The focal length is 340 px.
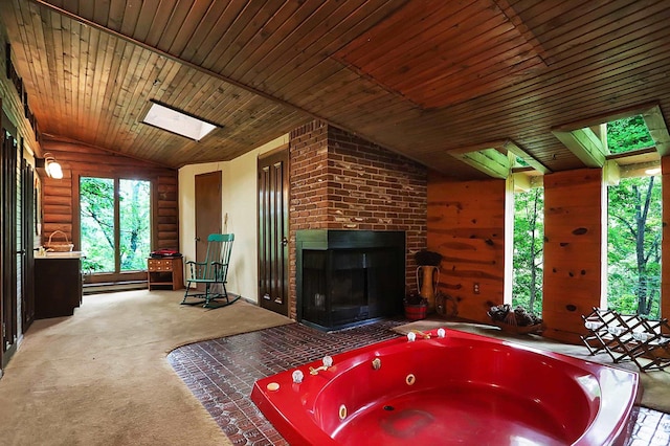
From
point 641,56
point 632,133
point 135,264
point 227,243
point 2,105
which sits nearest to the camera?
point 641,56

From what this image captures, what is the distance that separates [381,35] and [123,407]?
9.00 feet

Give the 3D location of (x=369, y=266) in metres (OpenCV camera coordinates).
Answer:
(0.41, 0.53, 4.10)

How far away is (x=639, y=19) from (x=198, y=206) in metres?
6.28

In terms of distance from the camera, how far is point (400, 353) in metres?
2.41

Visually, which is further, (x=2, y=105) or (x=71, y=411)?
(x=2, y=105)

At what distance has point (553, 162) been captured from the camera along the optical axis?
11.1ft

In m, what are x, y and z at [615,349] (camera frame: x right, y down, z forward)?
(2.37, 1.07, 2.87)

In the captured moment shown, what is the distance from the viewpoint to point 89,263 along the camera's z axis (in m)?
6.21

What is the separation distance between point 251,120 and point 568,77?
10.5 feet

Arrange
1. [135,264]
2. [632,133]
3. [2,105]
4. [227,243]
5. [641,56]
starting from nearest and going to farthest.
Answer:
[641,56] → [2,105] → [632,133] → [227,243] → [135,264]

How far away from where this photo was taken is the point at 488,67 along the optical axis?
2225 mm

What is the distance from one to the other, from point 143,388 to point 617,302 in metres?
5.13

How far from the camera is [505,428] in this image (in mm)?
2133

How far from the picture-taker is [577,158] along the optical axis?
3.20 meters

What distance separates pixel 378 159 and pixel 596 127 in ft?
7.05

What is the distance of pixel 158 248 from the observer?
6828 mm

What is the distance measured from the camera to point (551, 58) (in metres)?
2.04

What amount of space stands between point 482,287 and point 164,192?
6133mm

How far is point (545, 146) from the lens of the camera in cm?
312

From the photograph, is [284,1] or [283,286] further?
[283,286]

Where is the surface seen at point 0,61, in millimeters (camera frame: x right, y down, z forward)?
(-2663, -1288, 2701)

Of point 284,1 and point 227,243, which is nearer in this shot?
point 284,1
